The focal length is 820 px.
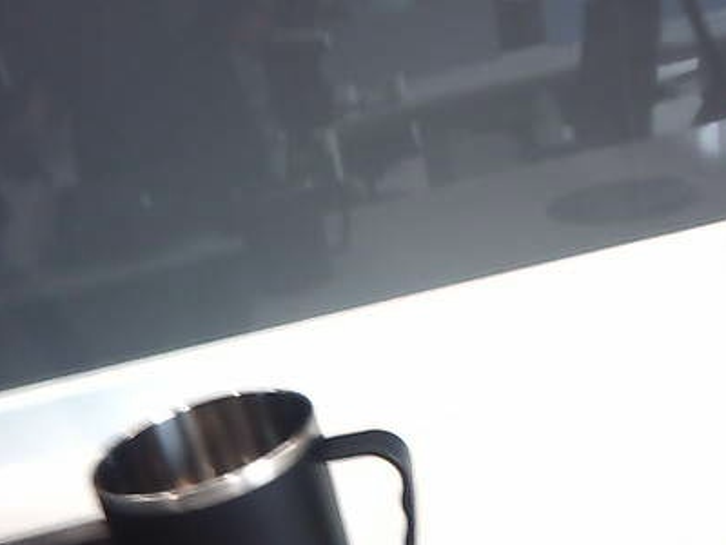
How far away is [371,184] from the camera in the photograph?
590 millimetres

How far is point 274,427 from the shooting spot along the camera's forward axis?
13.10 inches

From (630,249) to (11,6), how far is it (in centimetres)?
44.9

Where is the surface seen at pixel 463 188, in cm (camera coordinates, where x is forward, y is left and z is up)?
(59.5, -7.3, 6.1)

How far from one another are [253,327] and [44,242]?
0.15m

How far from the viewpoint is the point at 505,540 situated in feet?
1.28

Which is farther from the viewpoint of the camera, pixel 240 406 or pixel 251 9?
pixel 251 9

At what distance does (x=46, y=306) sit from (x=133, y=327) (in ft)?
0.20

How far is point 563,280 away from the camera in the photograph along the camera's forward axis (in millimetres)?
602

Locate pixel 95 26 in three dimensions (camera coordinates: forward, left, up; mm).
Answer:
(553, 171, 157)

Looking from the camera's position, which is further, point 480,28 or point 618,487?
point 480,28

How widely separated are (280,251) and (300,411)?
0.29 m

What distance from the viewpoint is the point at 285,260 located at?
1.968 feet

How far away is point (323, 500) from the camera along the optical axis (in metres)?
0.30

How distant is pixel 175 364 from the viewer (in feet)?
1.95

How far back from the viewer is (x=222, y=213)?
1.930 ft

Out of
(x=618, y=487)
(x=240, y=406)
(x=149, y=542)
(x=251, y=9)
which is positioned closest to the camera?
(x=149, y=542)

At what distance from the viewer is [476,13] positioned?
1.857 ft

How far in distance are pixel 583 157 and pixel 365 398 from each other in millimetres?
235

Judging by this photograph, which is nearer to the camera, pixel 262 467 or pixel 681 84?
pixel 262 467

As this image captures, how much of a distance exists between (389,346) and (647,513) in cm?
25.5

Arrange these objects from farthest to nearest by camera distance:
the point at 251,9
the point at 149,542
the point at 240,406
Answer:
the point at 251,9 > the point at 240,406 > the point at 149,542

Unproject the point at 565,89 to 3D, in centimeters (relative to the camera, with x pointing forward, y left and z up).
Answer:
(58.3, -14.3, 12.9)
